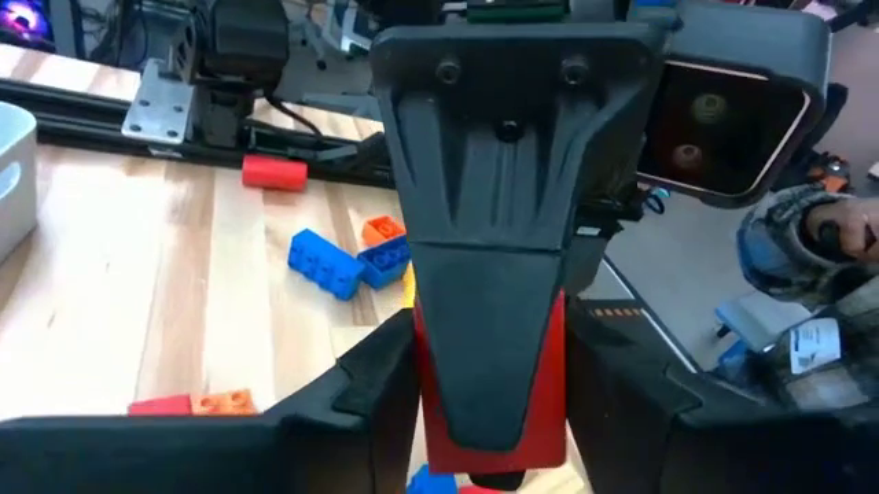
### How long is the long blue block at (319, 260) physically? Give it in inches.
2.7 inches

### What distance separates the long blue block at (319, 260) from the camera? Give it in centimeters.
37.6 centimeters

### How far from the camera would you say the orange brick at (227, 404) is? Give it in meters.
0.259 meters

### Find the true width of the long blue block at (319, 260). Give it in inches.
1.4 inches

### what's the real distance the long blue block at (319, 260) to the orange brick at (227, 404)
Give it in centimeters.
14.5 centimeters

